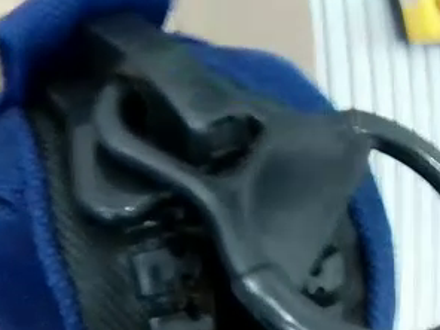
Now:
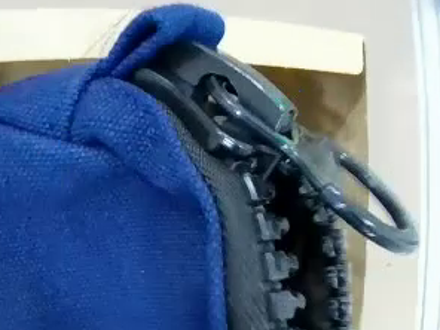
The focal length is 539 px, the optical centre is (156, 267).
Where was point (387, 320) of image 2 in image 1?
hidden
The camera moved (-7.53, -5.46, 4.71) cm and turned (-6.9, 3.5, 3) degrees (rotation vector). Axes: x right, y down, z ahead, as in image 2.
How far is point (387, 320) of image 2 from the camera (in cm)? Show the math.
Same point in image 1: hidden, so can't triangulate
Depth by eye ≈ 31.6 cm
